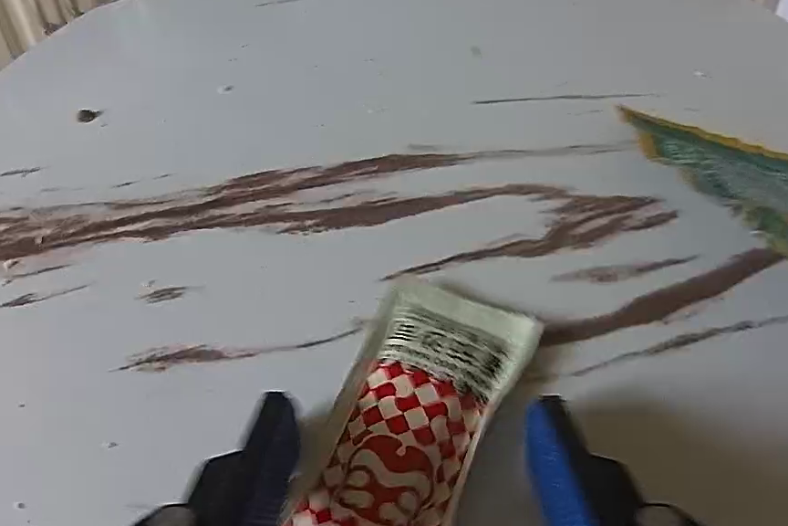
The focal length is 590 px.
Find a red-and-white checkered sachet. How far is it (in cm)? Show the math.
Location: (407, 454)
Edge pixels: (325, 425), (465, 483)
Size in the image = sqrt((465 - 325)**2 + (483 - 425)**2) = 152 px
Physical size ~ 3.4 cm
Depth = focal length * physical size / size in the image = 590 * 3.4 / 152 = 13.2 cm
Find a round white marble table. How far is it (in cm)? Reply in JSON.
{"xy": [223, 138], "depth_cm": 20.7}
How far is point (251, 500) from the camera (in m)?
0.087
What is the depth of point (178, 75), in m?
0.238
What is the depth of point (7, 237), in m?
0.178
